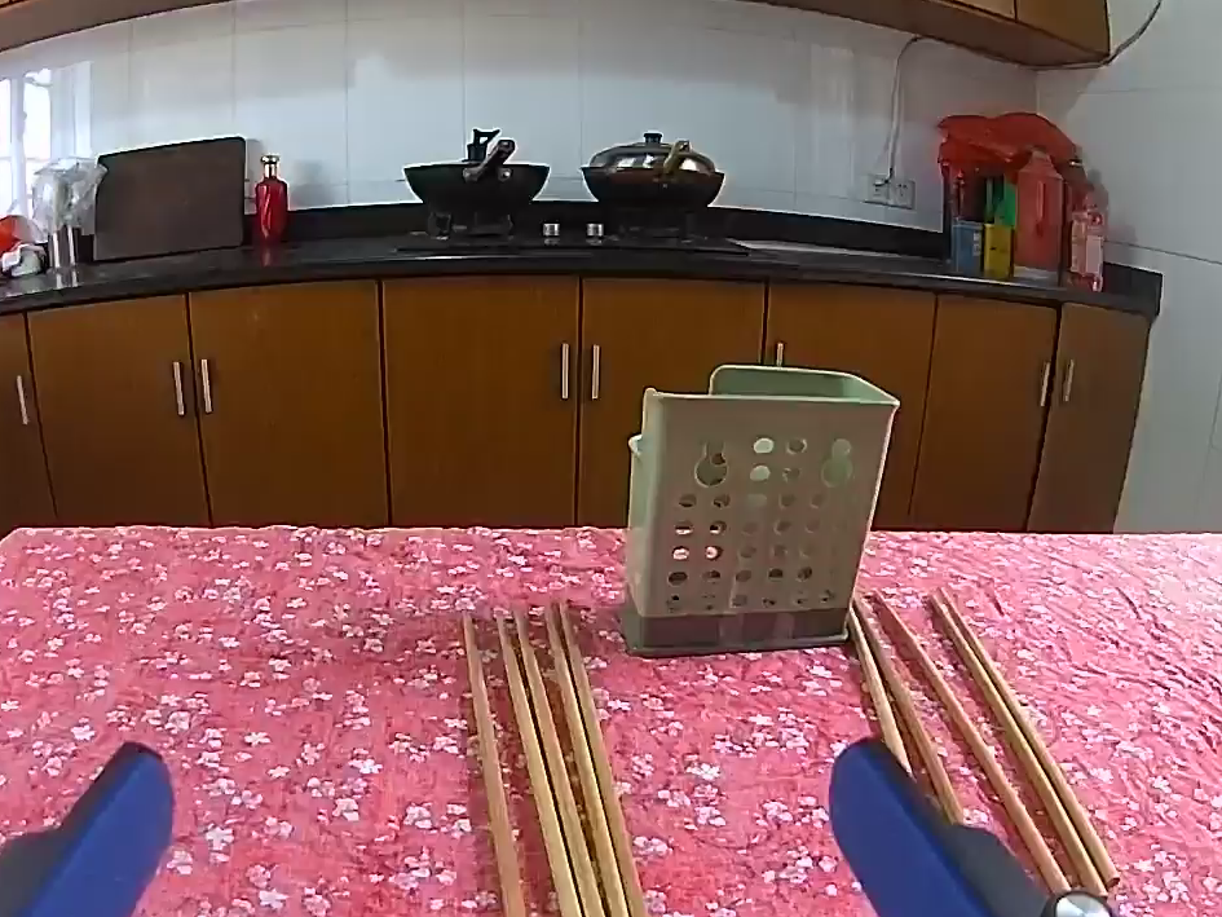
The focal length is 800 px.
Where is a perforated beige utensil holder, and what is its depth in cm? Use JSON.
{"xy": [755, 477], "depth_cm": 38.3}
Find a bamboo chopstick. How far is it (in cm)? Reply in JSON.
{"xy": [555, 612], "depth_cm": 46.6}
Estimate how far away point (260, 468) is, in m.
1.569
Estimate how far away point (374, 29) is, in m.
1.732
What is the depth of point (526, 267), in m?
1.450
